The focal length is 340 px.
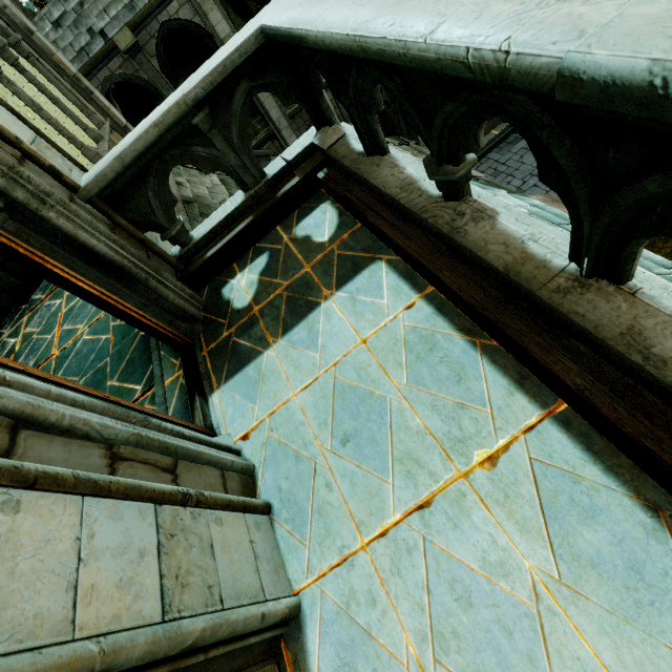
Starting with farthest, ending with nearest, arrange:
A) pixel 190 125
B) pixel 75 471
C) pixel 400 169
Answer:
pixel 190 125, pixel 400 169, pixel 75 471

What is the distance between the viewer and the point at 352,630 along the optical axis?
1.55 metres

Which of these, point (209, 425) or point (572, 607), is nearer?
point (572, 607)

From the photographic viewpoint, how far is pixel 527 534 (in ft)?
4.67

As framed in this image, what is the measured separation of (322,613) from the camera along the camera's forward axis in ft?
5.37

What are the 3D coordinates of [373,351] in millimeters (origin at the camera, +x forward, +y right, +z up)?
(2225, 247, -101)

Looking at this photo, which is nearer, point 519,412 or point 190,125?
point 519,412

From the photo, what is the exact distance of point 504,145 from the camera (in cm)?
2028

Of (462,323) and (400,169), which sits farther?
(400,169)

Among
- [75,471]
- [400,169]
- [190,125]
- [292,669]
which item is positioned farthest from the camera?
[190,125]

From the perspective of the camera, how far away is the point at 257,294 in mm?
3113

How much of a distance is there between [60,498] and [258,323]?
1908mm

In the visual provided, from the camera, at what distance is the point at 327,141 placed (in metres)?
3.18

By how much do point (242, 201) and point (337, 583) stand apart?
3.28 meters

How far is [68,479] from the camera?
3.79 feet

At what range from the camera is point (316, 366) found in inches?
93.8

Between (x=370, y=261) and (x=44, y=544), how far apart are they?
7.62ft

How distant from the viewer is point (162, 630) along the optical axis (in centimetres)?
109

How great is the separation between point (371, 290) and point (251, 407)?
1241 mm

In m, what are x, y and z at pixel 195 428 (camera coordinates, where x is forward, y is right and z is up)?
(2.37, -0.99, -0.66)

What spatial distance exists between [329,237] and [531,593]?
2.68 meters

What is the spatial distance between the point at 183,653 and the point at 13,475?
85 cm

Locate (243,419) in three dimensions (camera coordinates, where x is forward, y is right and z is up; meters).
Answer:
(2.47, -0.68, -0.61)
